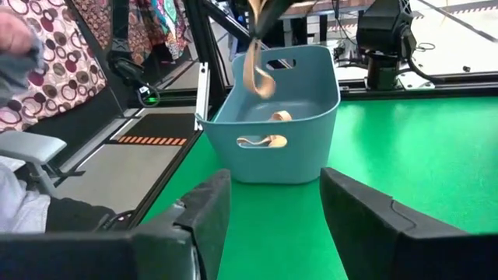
Is the gripper to the left of the grey-blue basket at x=311, y=152 in the image? Write 1 for yes and 0 for no.

1

Would the grey-blue basket at x=311, y=152 remain out ahead of the end effector after it moves 9 cm forward? Write 1 for yes and 0 for no.

1

